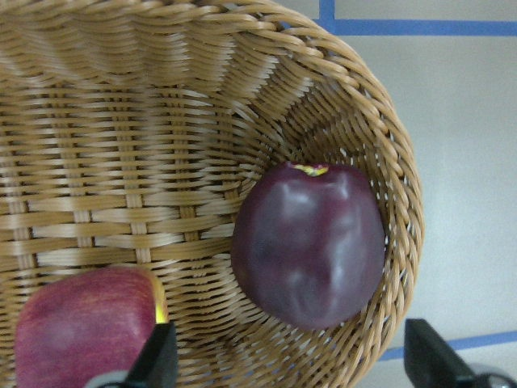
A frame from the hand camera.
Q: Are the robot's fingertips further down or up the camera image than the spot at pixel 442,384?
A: The robot's fingertips are further up in the camera image.
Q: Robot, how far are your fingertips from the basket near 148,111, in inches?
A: 5.6 in.
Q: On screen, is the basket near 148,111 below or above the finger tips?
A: In the photo, the basket near 148,111 is above the finger tips.
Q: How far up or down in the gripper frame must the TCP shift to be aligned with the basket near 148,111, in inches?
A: It's 3.9 in up.
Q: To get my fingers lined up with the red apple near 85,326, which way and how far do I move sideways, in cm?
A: It's 9.4 cm left.
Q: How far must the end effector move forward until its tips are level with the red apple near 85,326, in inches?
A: 0.6 in or so.
